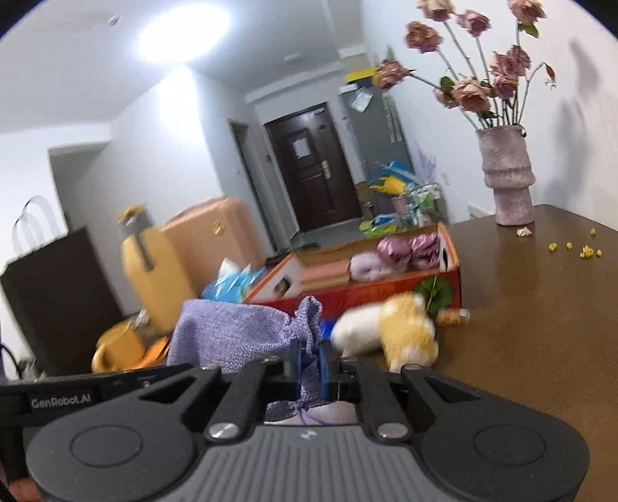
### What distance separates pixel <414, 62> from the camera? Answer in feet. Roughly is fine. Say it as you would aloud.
Four feet

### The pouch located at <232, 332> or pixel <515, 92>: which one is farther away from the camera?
Pixel <515, 92>

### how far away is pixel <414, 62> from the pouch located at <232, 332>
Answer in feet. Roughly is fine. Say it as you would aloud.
Six feet

